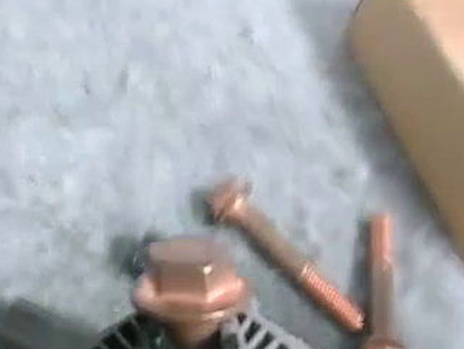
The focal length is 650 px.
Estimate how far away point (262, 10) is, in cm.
35.2
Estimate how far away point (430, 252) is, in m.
0.276
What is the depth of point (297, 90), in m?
0.319
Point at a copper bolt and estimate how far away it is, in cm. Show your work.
Pixel: (229, 200)
Opposite edges: (217, 185), (343, 327)
Span in the image = sqrt((343 - 217)^2 + (327 - 185)^2) = 190 px
Real span: about 7.5 cm
Distance from the camera = focal length * real span / span in the image = 650 * 7.5 / 190 = 25.7 cm
